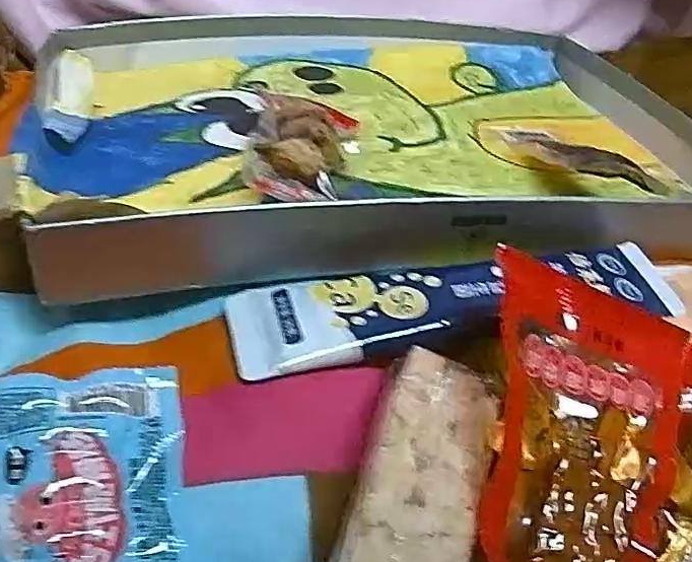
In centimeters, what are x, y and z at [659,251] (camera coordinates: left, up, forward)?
(-14.2, 1.9, 32.7)

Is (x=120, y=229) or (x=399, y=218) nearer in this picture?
(x=120, y=229)

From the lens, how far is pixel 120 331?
0.279 metres

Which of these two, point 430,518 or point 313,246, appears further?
point 313,246

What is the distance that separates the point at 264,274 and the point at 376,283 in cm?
4.2

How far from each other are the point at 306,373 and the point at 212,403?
0.107 ft

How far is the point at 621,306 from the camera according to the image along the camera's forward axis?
0.249 meters

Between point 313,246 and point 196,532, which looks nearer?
point 196,532

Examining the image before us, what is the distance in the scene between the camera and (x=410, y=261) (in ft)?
0.962

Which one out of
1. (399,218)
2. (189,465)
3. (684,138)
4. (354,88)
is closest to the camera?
(189,465)

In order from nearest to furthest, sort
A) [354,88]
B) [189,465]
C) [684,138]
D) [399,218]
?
[189,465] < [399,218] < [684,138] < [354,88]

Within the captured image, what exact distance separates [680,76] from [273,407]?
0.368 meters

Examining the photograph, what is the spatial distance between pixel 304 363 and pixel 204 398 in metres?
0.035

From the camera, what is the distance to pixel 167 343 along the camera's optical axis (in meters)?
0.273

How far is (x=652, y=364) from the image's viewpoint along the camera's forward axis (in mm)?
242

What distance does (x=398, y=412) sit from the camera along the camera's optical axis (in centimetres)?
22.5

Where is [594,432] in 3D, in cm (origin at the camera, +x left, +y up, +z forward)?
(-7.7, -4.3, 22.2)

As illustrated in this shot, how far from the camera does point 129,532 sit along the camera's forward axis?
0.630 feet

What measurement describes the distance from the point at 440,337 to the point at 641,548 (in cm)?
9.7

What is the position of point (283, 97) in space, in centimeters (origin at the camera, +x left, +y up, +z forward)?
(3.0, 9.7, 39.2)

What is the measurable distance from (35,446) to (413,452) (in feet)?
0.357

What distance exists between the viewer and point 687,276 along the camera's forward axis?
1.059 ft

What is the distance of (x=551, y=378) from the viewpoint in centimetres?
22.4
